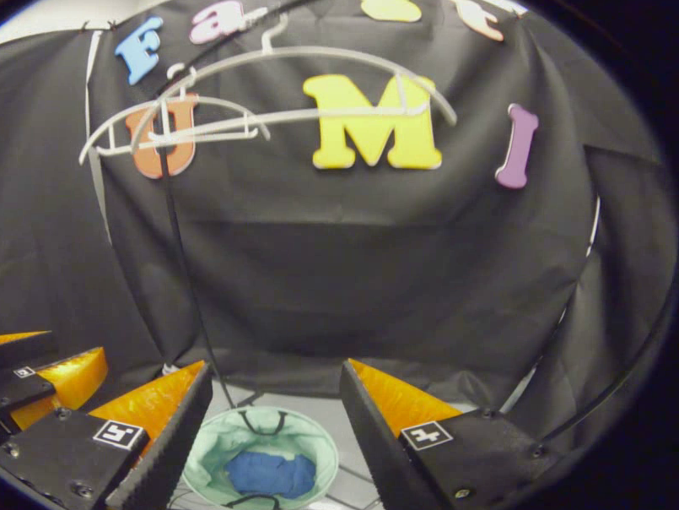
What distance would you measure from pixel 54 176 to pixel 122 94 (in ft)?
1.20

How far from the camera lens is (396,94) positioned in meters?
0.52

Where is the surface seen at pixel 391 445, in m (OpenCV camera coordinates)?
(0.022, 0.068, 0.066)

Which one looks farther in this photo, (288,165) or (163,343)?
(163,343)

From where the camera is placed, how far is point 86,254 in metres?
0.56

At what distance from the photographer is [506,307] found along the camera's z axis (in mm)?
726

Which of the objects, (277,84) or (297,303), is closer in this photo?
(277,84)

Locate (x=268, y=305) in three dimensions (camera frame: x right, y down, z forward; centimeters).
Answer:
(-19.8, 16.3, 73.5)

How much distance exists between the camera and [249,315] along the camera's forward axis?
749mm

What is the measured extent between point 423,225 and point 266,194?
1.270 feet

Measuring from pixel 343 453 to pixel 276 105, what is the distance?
95.9cm

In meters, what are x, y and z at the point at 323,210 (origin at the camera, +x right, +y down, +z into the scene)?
(-0.036, -0.119, 0.633)

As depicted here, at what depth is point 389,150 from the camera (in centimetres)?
57.2

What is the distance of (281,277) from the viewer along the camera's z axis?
70.1 cm

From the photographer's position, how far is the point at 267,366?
2.606 ft

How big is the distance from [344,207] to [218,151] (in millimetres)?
346

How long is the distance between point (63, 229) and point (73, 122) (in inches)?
15.57

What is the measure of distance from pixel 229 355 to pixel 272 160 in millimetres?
718

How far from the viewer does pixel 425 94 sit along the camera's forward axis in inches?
20.03

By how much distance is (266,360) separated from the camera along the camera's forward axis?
802 mm

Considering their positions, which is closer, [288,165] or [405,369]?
[288,165]
